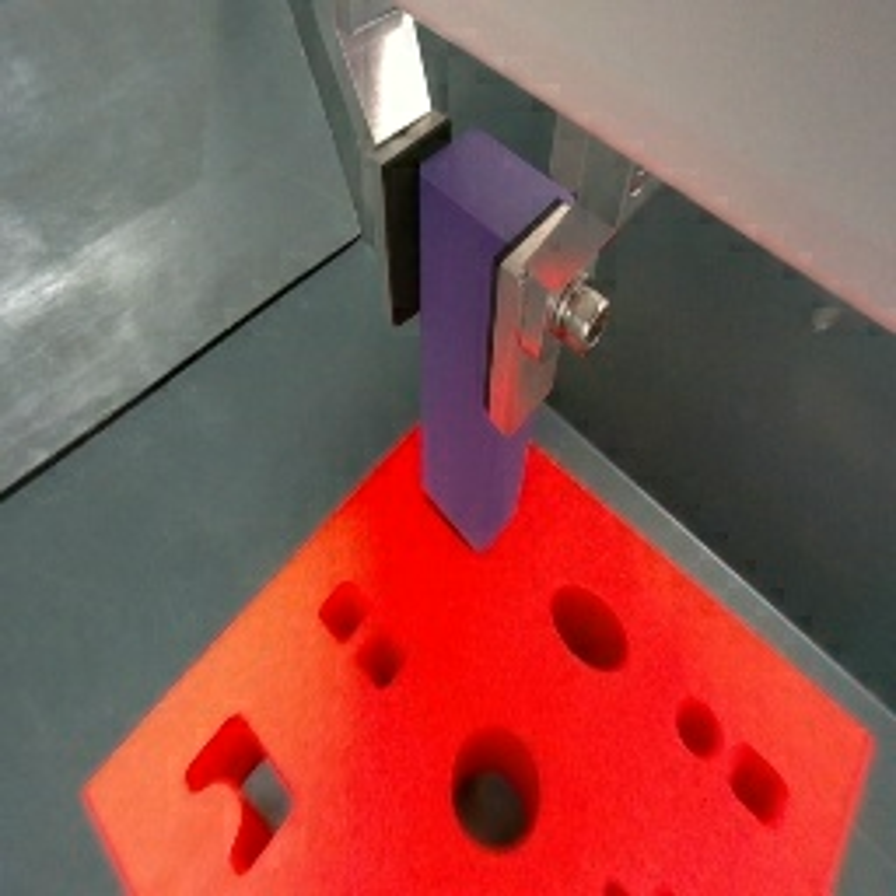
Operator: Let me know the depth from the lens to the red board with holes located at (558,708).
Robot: 9.1 inches
